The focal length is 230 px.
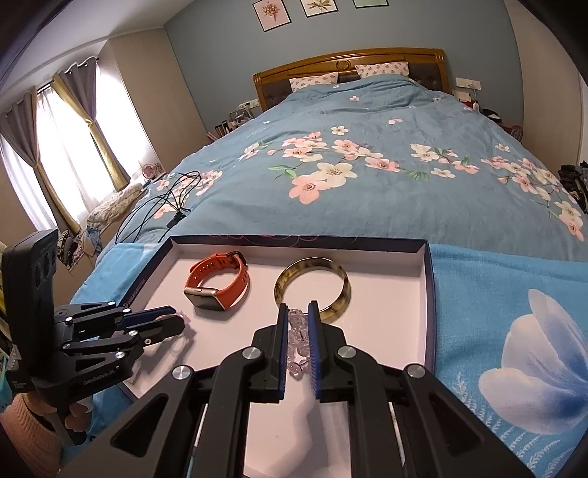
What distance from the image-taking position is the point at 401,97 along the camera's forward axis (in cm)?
105.8

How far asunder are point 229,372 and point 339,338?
1.81 inches

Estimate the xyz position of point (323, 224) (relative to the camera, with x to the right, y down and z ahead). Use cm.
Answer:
(4.6, -5.1, 36.9)

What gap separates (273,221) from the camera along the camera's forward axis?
0.406 m

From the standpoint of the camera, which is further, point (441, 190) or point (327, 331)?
point (441, 190)

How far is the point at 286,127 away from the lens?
77.8cm

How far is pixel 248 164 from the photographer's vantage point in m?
0.563

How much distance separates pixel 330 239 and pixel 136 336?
17.5 cm

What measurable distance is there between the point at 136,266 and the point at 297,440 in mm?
328

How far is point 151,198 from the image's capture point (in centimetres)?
85.4

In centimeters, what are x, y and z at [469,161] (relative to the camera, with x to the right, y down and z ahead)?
(46.9, -25.1, 43.4)

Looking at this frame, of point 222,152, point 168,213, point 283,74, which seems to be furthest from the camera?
point 283,74

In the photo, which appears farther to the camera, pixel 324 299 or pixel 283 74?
pixel 283 74

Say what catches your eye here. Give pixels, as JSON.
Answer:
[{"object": "clear bead bracelet", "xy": [296, 332]}]

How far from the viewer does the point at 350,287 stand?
17.9 centimetres

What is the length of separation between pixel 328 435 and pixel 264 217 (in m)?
0.370

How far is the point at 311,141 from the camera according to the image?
622 millimetres

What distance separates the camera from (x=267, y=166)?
1.675ft
